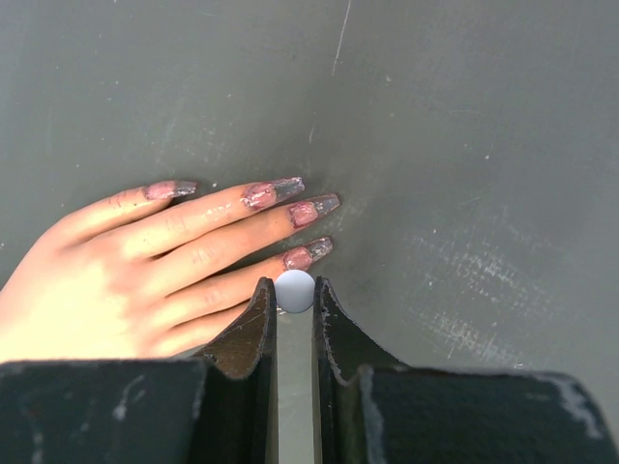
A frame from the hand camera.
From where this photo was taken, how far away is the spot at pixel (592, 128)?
The depth of the spot at pixel (592, 128) is 153mm.
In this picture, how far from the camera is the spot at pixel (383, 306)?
Measured from the camera, the spot at pixel (383, 306) is 178mm away.
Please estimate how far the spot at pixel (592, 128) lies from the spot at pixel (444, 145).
Measured in 3D, the distance from the spot at pixel (592, 128) to the spot at pixel (444, 145) is 58mm.
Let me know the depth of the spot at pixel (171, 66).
The camera depth at the spot at pixel (171, 66) is 191mm.
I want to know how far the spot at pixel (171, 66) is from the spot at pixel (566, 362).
The vector from the spot at pixel (171, 66) to the spot at pixel (566, 362) has a length of 232mm.
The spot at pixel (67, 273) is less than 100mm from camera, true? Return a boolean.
false
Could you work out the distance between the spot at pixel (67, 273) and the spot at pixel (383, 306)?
As the crow flies, the spot at pixel (67, 273) to the spot at pixel (383, 306) is 148mm.
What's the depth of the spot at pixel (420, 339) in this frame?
In this image, the depth of the spot at pixel (420, 339) is roughly 175mm.
